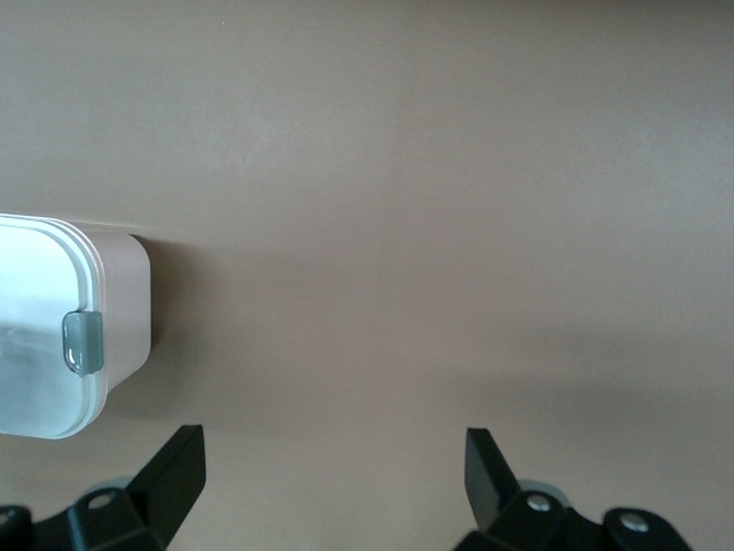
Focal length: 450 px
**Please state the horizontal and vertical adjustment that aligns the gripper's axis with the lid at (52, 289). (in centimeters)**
30.5 cm left; 1.5 cm up.

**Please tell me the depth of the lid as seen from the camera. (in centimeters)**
44.1 cm.

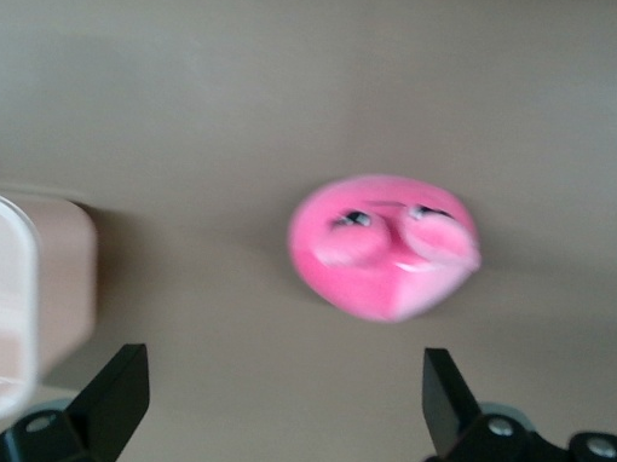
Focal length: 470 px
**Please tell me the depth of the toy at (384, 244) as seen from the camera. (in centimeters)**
37.2 cm.

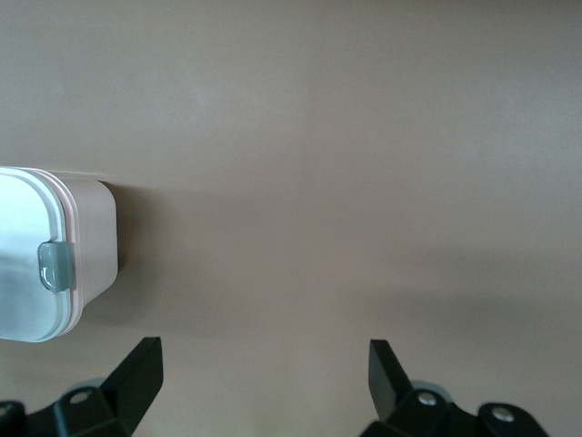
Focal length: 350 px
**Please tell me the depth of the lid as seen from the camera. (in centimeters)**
44.8 cm.

